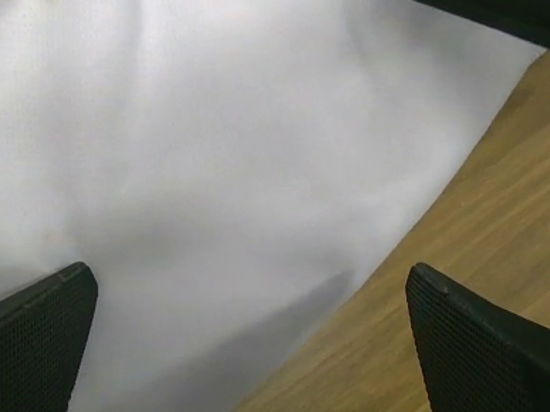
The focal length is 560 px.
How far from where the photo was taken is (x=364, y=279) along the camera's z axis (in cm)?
19.1

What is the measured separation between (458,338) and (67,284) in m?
0.09

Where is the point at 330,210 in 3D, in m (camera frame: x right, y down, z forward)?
(0.017, 0.002, 0.175)

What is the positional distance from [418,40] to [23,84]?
12.7cm

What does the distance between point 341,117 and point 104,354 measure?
99 millimetres

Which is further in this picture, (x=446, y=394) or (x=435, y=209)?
(x=435, y=209)

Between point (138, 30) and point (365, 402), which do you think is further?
point (365, 402)

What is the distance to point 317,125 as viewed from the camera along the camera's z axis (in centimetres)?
17.2

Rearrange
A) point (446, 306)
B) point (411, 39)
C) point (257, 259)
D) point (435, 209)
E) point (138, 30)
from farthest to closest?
point (435, 209) → point (411, 39) → point (257, 259) → point (138, 30) → point (446, 306)

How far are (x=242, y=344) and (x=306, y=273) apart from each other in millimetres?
29

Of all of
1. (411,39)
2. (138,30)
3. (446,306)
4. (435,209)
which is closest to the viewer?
(446,306)

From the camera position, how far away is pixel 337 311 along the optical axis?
0.627ft

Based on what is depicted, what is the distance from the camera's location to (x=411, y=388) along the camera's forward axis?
0.21m

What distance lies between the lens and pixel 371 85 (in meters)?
0.18

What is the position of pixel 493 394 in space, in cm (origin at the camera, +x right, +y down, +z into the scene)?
(3.7, 3.2, 9.3)

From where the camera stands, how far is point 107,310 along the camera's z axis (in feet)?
0.48

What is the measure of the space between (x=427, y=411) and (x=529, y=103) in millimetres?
133

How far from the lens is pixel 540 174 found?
23.7cm

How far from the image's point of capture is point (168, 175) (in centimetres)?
15.0

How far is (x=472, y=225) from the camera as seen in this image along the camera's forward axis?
0.22m

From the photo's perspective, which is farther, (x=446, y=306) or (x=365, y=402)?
(x=365, y=402)

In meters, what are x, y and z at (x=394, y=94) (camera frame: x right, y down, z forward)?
(0.040, -0.037, 0.187)

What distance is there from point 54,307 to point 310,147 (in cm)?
8.7
